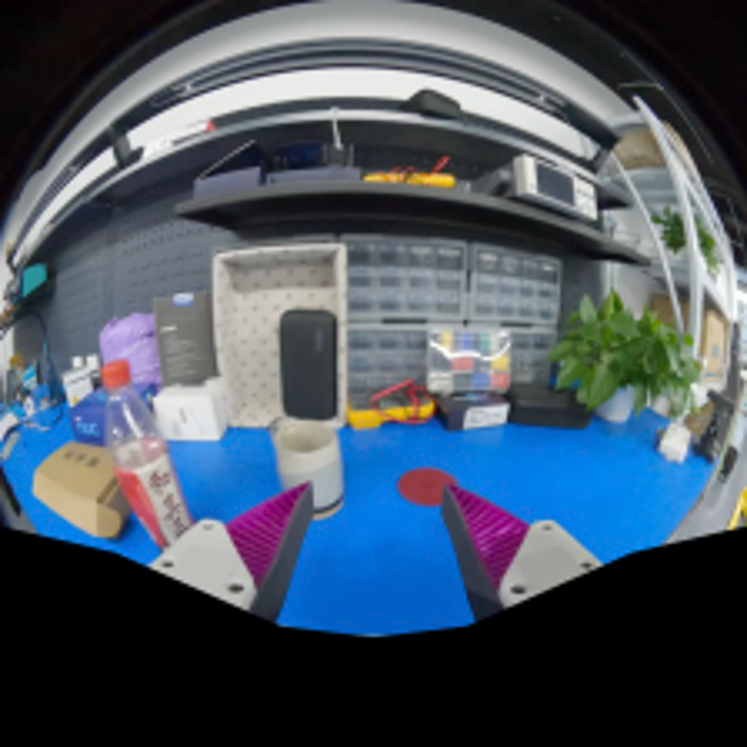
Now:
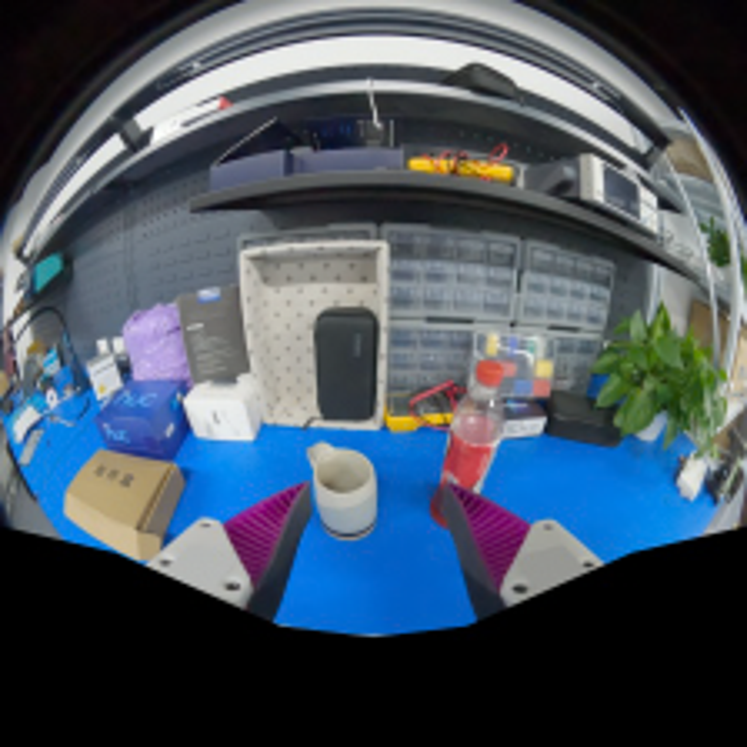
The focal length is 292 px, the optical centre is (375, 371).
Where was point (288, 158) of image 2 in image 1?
[261, 174]
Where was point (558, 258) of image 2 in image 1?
[504, 258]
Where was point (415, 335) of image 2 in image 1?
[372, 336]
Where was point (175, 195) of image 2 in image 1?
[155, 214]
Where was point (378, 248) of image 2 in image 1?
[336, 249]
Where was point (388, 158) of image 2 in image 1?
[347, 175]
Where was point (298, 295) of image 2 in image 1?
[264, 300]
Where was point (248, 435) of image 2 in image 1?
[214, 434]
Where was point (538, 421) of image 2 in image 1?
[501, 408]
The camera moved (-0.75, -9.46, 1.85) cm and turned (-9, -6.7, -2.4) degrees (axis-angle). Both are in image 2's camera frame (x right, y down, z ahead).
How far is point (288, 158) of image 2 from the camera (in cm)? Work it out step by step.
In image 1: (261, 174)
Lens distortion: too large to triangulate
Depth: about 37.1 cm
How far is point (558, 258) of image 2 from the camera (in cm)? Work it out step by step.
In image 1: (504, 258)
Lens distortion: too large to triangulate
Depth: about 48.0 cm
